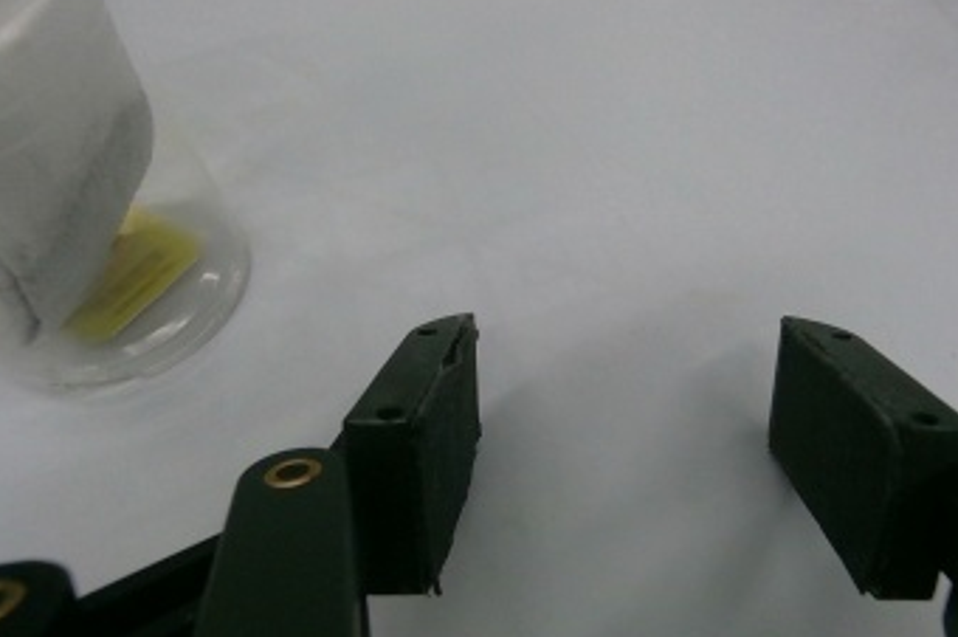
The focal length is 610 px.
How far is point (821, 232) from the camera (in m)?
0.137
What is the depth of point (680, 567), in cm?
10.0
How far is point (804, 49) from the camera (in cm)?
17.2
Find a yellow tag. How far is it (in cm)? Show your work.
Location: (131, 271)
Opposite edges: (103, 343), (171, 222)
Span in pixels = √((171 − 103)² + (343 − 222)²) = 139 px
True span ≈ 3.0 cm
Distance = focal length × true span / span in pixels = 610 × 3.0 / 139 = 13.2 cm
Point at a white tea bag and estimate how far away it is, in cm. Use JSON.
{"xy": [54, 159], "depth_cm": 8.3}
